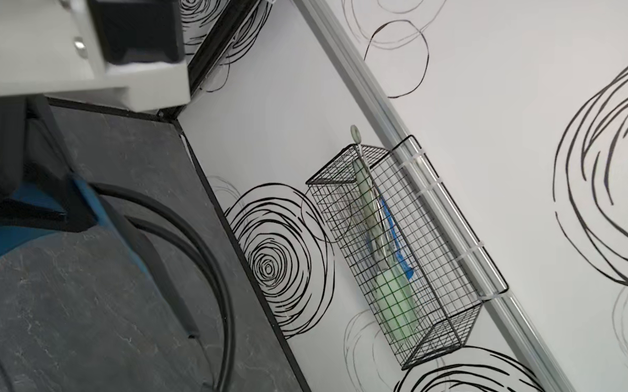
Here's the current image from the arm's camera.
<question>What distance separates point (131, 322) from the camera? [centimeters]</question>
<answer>52.3 cm.</answer>
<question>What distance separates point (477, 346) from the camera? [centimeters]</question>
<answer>54.7 cm.</answer>
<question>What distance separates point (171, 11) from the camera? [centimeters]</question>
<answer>14.4 cm.</answer>
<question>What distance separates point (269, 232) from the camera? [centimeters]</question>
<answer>77.4 cm.</answer>
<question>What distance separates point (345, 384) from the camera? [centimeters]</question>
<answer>67.8 cm.</answer>
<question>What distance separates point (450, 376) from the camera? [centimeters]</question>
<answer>57.0 cm.</answer>
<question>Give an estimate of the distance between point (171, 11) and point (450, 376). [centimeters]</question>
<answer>62.6 cm.</answer>
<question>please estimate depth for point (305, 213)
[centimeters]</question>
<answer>72.9 cm.</answer>
